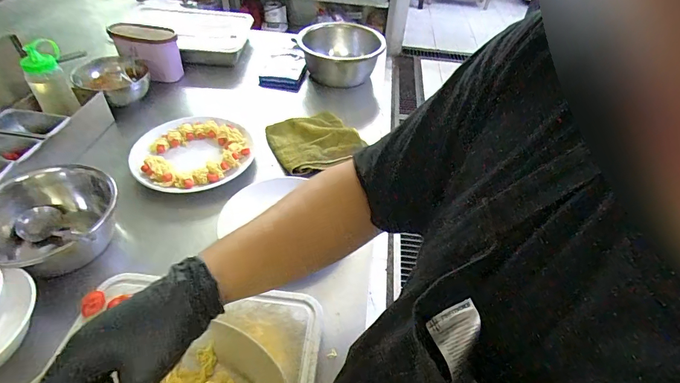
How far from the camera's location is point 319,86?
3.729 feet

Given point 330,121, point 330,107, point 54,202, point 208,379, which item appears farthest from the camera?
point 330,107

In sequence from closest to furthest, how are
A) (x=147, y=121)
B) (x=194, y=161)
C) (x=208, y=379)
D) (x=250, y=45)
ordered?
(x=208, y=379), (x=194, y=161), (x=147, y=121), (x=250, y=45)

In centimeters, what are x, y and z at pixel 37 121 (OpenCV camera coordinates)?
(-71.8, -16.5, 87.9)

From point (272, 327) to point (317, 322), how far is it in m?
0.066

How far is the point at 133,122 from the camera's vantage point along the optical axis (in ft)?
3.329

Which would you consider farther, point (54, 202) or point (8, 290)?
point (54, 202)

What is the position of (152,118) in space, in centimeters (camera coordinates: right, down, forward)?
(-53.2, -20.7, 105.3)

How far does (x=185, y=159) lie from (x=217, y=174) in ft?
0.371

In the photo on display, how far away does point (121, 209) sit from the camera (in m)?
0.718

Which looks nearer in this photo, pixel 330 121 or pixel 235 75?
pixel 330 121

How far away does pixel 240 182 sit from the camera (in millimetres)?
792

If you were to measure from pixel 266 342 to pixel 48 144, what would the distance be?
2.089ft

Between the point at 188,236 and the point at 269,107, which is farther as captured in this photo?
the point at 269,107

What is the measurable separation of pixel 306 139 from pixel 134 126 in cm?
50.6

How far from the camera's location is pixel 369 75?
43.71 inches

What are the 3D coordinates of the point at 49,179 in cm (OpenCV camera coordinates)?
(-53.6, -2.3, 68.3)

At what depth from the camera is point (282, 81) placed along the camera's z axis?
44.37 inches

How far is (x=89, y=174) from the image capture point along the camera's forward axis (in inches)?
27.03

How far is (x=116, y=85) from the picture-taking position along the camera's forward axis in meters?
0.949

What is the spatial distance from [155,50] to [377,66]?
66.3cm

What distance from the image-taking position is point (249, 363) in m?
0.504

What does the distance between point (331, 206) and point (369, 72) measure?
819 mm
